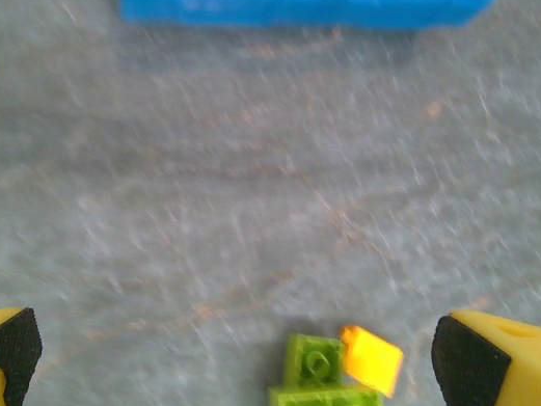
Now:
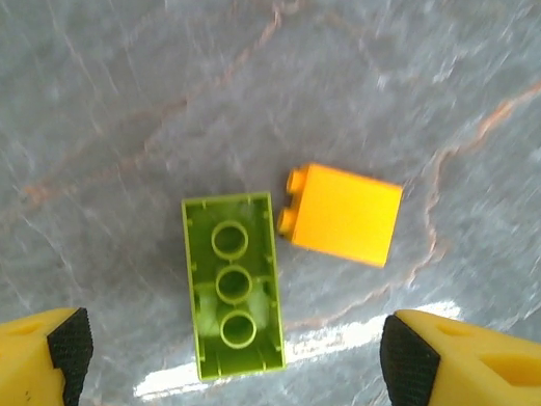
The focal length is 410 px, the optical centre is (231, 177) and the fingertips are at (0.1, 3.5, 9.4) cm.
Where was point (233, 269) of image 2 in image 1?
[317, 382]
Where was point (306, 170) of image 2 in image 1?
[352, 330]
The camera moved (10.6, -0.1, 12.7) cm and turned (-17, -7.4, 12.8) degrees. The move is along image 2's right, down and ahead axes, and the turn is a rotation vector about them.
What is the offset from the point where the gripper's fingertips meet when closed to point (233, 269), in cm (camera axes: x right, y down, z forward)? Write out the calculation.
In image 1: (317, 382)
Lens distortion: small
Corrected for the turn = (317, 382) rotated by (17, 7.4, -12.8) degrees = (392, 224)
Shift in x = 392 - 233 = 159 px
Pixels from centre = 392 - 231 = 161 px
Depth = (focal length · move right - pixels from centre · move ahead) / shift = (410 · 10.6 - 161 · 12.7) / 159 = (4346 - 2044.7) / 159 = 2301.3 / 159 = 14.5 cm
Right of the camera = (x - centre x) · depth / focal length = (233 - 231) · 14.5 / 410 = 0.1 cm
Down from the camera = (y - centre y) · depth / focal length = (269 - 177) · 14.5 / 410 = 3.3 cm
From the fingertips = (right, down, depth) - fingertips = (0.1, 3.3, 14.5) - (0.1, 3.5, 9.4) = (0.0, -0.2, 5.1) cm
Between the fingers? no
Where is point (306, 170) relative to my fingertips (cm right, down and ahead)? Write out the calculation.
In image 1: (352, 330)
Lens distortion: small
Corrected for the turn = (352, 330) rotated by (17, 7.4, -12.8) degrees = (422, 171)
Shift in x = 422 - 306 = 116 px
Pixels from centre = 422 - 231 = 191 px
Depth = (focal length · move right - pixels from centre · move ahead) / shift = (410 · 10.6 - 191 · 12.7) / 116 = (4346 - 2425.7) / 116 = 1920.3 / 116 = 16.6 cm
Right of the camera = (x - centre x) · depth / focal length = (306 - 231) · 16.6 / 410 = 3.0 cm
Down from the camera = (y - centre y) · depth / focal length = (170 - 177) · 16.6 / 410 = -0.3 cm
From the fingertips = (right, down, depth) - fingertips = (3.0, -0.3, 16.6) - (0.1, 3.5, 9.4) = (2.9, -3.8, 7.2) cm
Between the fingers? no
